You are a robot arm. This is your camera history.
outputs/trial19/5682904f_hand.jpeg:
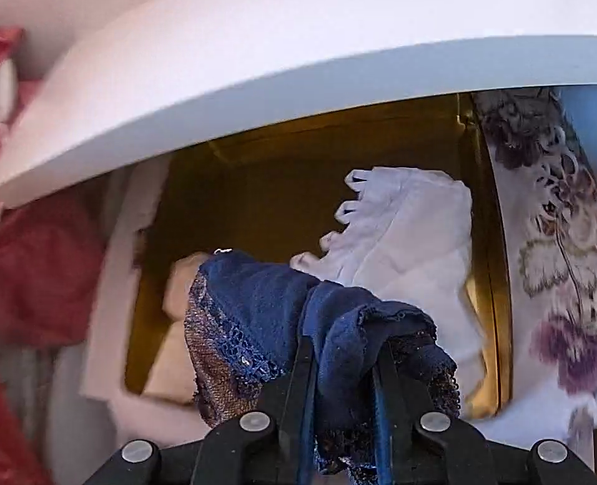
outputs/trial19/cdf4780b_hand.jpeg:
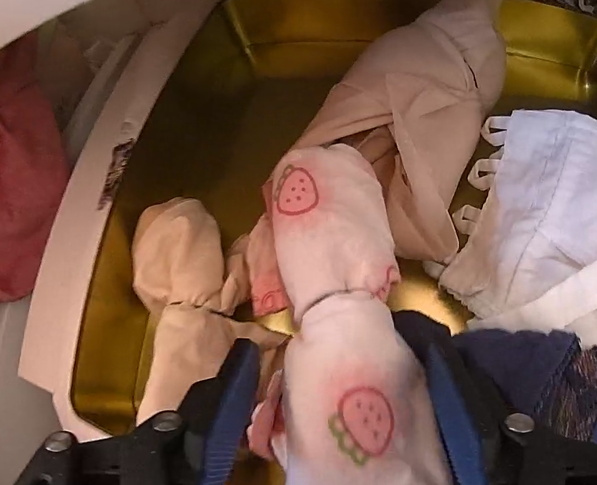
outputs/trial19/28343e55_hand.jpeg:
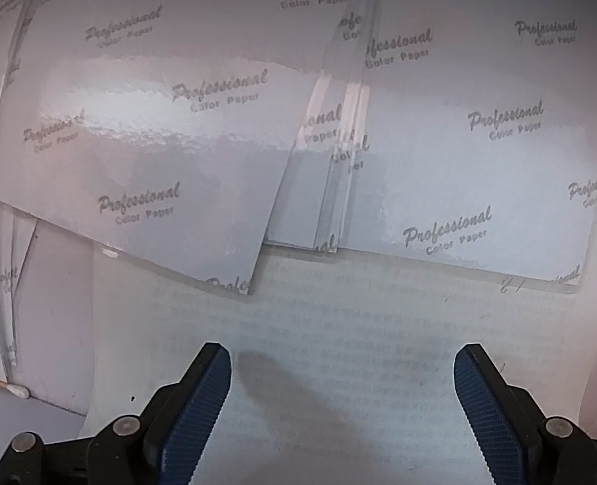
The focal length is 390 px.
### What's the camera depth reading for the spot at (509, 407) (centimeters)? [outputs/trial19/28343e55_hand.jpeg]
7.1

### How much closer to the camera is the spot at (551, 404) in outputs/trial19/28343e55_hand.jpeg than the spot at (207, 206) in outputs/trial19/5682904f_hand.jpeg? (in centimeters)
29.7

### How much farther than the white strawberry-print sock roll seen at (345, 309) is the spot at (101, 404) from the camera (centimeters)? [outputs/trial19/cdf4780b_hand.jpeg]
6.5

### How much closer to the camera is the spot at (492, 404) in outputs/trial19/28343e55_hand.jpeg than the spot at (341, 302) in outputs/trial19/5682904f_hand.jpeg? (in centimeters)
4.1

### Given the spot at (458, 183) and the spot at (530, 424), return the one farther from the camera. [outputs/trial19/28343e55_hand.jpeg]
spot at (458, 183)

